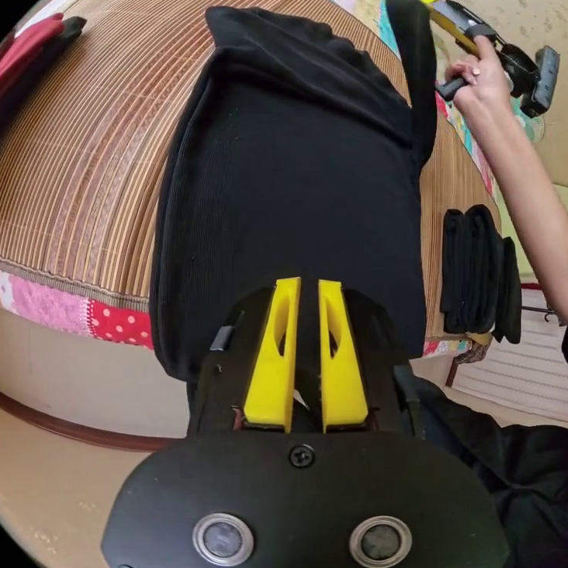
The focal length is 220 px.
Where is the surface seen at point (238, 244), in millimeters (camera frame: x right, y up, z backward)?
(-50, 43, -237)

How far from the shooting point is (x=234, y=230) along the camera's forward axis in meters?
0.235

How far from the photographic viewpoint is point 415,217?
39.8 cm

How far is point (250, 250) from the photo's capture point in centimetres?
24.4

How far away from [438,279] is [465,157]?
0.641m

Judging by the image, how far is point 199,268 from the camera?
219 mm

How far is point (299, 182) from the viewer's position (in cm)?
27.0

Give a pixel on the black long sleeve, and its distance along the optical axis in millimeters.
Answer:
(285, 170), 261 millimeters

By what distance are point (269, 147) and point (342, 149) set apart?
0.128 metres

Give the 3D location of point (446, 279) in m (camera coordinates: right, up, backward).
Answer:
(0.427, 0.012, -0.477)

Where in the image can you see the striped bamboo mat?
(91, 139)

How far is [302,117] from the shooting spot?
266 millimetres

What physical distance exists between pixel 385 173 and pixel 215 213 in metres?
0.312

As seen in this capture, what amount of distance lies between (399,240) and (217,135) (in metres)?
0.338

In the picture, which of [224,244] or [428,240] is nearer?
[224,244]

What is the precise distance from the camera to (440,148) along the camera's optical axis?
497mm

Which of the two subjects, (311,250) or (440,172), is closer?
(311,250)

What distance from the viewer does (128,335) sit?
20.4cm

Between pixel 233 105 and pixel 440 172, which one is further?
pixel 440 172
